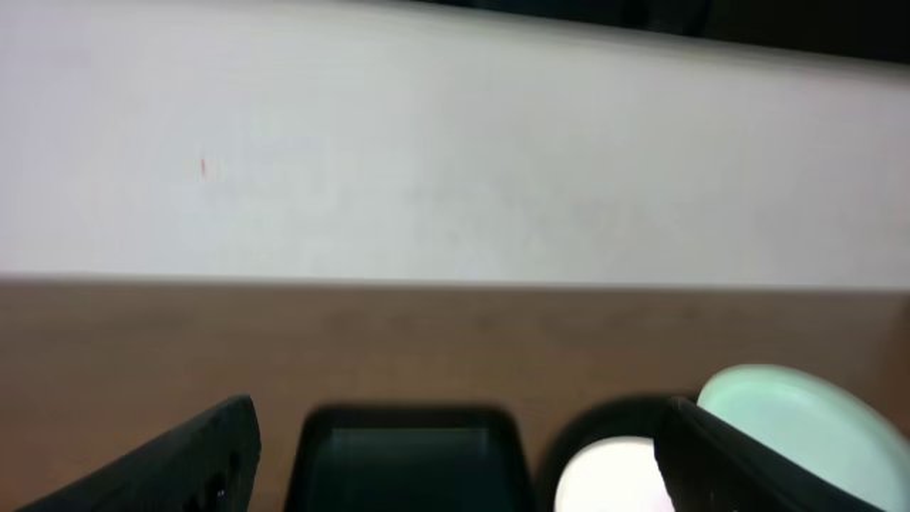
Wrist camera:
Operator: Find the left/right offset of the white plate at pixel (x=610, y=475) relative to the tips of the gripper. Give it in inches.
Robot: 5.3 right
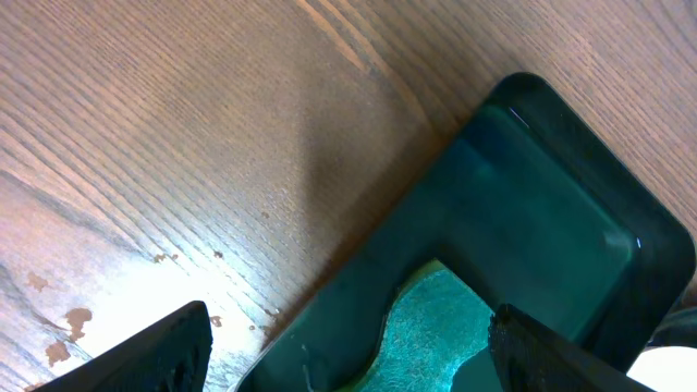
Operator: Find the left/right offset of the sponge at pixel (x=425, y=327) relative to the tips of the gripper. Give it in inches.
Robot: 1.8 right
